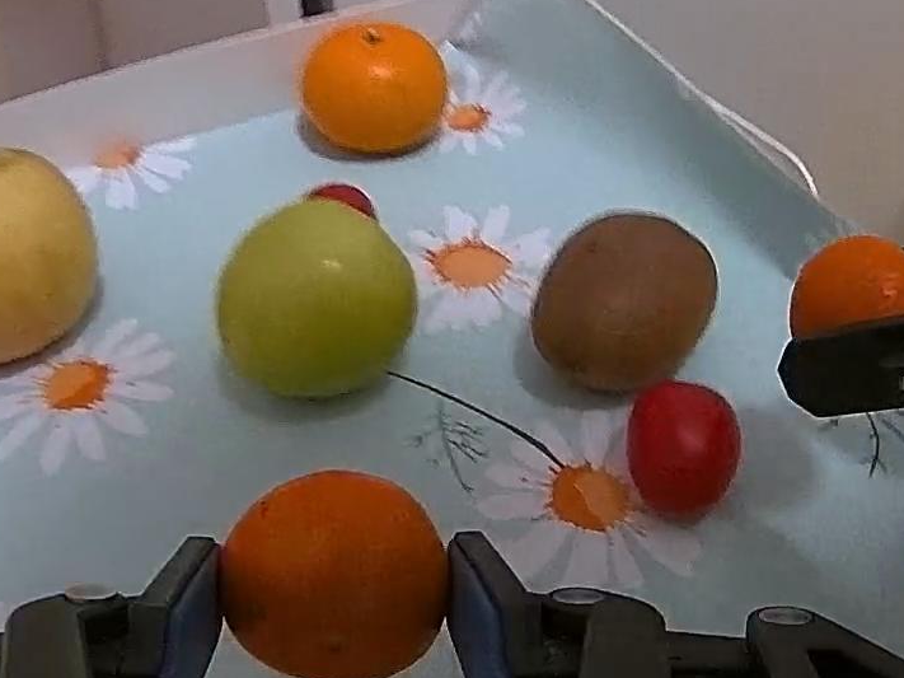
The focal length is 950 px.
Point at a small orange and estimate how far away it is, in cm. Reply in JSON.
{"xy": [374, 84], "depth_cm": 35.7}
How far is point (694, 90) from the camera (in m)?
0.313
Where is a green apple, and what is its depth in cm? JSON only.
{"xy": [318, 297], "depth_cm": 24.8}
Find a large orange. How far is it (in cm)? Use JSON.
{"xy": [332, 566], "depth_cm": 13.1}
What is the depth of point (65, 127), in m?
0.371
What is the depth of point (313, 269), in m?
0.249
